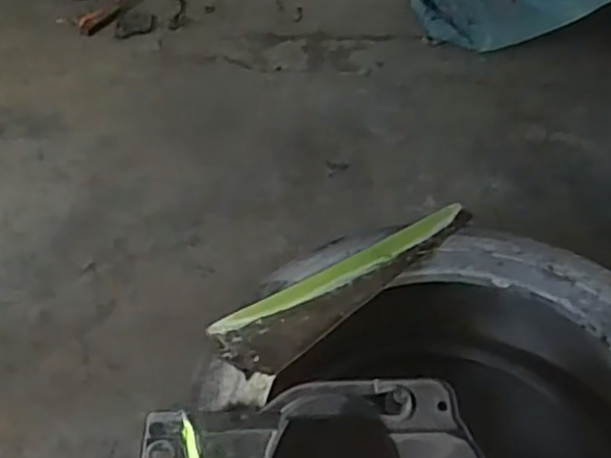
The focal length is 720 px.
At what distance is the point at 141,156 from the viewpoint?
4.210ft

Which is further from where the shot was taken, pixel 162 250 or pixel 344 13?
pixel 344 13

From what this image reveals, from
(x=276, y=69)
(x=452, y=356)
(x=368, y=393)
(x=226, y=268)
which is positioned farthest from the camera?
(x=276, y=69)

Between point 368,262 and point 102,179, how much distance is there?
607 mm

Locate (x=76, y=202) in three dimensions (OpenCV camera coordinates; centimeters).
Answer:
(-38.8, -4.5, 120.0)

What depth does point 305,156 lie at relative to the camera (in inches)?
50.46

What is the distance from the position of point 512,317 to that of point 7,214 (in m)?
0.80

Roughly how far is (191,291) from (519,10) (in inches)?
30.87

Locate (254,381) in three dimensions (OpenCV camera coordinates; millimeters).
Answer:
(-53, 158, 740)

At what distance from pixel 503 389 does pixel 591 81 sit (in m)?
0.68

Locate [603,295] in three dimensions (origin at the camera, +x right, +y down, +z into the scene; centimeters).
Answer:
(32.1, 7.1, 78.7)

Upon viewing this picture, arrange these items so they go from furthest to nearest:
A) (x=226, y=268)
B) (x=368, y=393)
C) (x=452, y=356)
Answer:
(x=226, y=268) > (x=452, y=356) > (x=368, y=393)

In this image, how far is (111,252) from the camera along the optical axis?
114.8 centimetres

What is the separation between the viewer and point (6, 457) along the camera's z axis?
2.884 ft

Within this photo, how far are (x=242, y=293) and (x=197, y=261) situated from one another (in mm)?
112

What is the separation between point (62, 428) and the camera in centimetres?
90.7

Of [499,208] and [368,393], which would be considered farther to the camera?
[499,208]

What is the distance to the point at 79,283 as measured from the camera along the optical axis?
1090 millimetres

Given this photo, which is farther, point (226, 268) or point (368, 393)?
point (226, 268)

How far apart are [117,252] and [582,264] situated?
698 mm

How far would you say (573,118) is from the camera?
1.37 m

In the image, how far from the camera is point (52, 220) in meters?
1.17

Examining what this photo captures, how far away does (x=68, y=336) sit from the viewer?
101.8 cm
